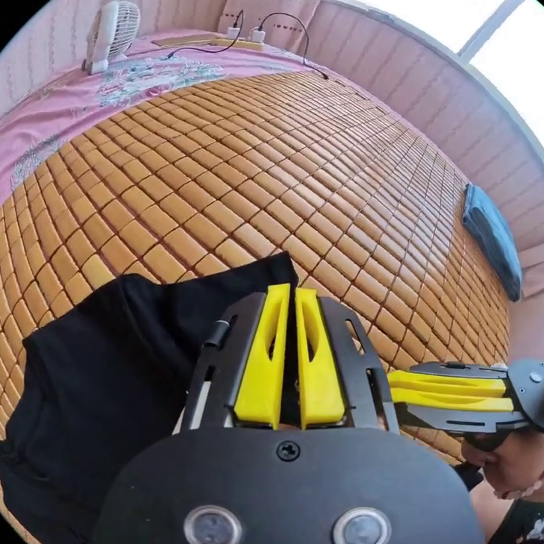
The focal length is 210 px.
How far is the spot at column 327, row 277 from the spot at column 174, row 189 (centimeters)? 22.2cm
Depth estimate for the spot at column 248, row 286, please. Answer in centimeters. 21.3cm
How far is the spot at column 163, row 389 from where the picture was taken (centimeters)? 15.4cm
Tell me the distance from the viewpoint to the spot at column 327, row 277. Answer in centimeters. 24.1cm
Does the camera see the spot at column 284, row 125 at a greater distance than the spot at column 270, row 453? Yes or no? yes
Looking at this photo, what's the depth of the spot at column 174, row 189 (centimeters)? 24.4cm
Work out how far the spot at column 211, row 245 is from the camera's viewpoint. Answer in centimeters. 22.5cm
